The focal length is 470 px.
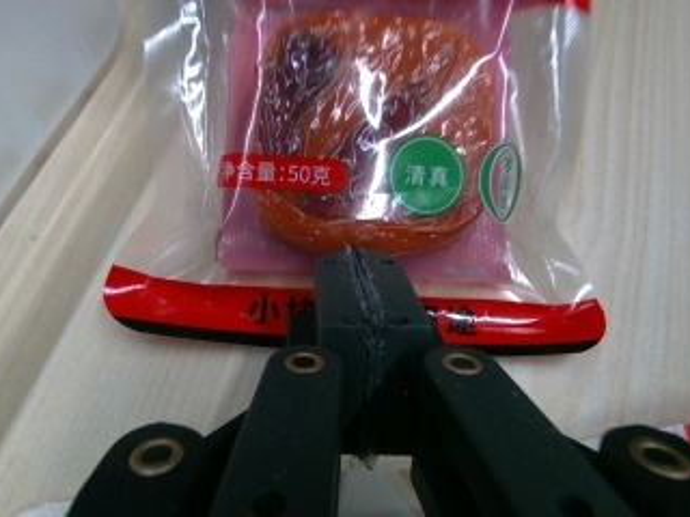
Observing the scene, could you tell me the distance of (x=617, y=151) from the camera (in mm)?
144

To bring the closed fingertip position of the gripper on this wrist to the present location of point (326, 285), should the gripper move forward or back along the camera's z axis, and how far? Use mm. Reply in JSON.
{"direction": "back", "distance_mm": 31}

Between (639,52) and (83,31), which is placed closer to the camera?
(83,31)

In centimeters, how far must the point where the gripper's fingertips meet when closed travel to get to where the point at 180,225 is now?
4.9

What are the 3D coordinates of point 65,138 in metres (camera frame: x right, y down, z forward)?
(-0.081, -0.035, 0.129)

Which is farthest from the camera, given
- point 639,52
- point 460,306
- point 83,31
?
point 639,52

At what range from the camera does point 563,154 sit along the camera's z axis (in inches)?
5.60

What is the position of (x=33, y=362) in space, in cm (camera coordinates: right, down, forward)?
(-7.3, 2.5, 10.4)

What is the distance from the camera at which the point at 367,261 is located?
0.297 feet

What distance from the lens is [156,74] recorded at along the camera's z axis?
0.137m

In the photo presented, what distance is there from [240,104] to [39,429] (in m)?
0.087

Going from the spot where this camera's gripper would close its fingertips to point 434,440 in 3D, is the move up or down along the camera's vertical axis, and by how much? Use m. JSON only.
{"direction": "down", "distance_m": 0.018}

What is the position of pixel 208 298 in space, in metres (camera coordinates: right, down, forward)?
(-0.032, 0.009, 0.106)

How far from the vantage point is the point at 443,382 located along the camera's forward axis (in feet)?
0.212

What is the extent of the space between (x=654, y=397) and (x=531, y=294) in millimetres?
36

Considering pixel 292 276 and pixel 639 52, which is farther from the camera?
pixel 639 52

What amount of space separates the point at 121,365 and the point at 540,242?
0.364ft

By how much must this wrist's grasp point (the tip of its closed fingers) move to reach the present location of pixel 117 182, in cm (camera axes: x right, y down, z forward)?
(-6.5, -2.9, 1.2)

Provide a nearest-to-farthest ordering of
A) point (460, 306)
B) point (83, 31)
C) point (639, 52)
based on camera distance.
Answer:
1. point (460, 306)
2. point (83, 31)
3. point (639, 52)

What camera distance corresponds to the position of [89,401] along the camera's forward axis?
0.335 ft

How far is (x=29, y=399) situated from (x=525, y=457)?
10.4cm

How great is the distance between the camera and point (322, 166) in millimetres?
103

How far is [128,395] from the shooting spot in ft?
0.340

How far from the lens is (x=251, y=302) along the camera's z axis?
103 mm

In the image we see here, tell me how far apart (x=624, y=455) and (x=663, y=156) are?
121 mm

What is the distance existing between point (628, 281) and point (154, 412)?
123mm
